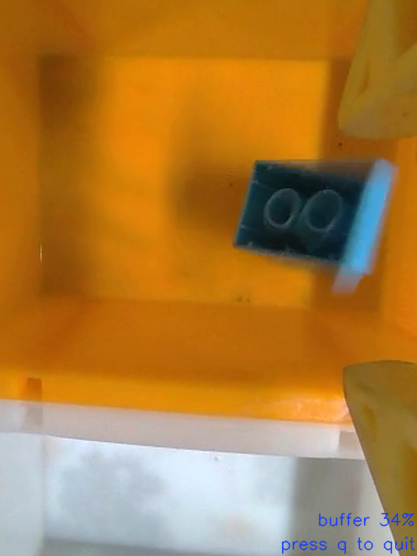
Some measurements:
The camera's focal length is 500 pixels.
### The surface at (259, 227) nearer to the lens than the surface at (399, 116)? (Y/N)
N

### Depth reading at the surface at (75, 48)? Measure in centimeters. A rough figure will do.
~18 centimetres

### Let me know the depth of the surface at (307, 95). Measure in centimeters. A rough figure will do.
~19 centimetres

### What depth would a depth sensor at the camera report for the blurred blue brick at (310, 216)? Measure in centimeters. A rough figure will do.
~15 centimetres

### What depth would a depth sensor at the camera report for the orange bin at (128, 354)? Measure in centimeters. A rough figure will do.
~15 centimetres

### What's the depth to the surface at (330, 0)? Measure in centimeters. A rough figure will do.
~13 centimetres

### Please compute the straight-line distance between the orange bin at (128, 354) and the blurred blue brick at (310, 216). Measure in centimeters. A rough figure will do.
~7 centimetres

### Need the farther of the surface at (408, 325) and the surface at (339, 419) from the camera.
the surface at (408, 325)

